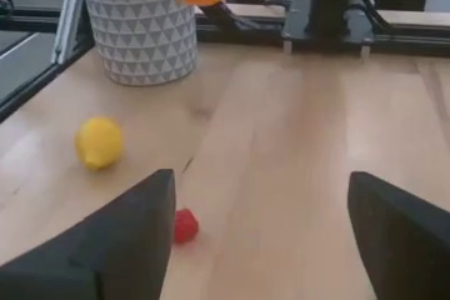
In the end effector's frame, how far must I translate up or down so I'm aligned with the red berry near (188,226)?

down by 11.7 cm

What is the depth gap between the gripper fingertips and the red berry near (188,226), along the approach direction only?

~16.0 cm

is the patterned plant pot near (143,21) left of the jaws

yes

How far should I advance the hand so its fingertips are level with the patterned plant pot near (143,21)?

~38.0 cm

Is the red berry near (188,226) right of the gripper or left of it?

left

